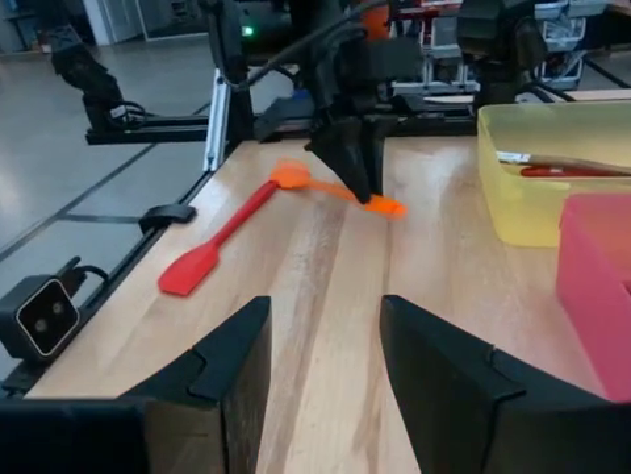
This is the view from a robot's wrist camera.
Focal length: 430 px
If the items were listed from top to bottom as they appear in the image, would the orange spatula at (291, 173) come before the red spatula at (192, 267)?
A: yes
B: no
A
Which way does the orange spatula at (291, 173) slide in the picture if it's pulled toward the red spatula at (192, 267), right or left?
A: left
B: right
A
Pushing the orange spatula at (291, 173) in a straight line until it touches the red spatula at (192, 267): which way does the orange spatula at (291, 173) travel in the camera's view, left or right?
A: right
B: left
B
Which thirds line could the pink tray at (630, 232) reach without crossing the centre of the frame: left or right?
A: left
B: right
B
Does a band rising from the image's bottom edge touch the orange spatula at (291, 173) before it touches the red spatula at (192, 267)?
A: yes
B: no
B
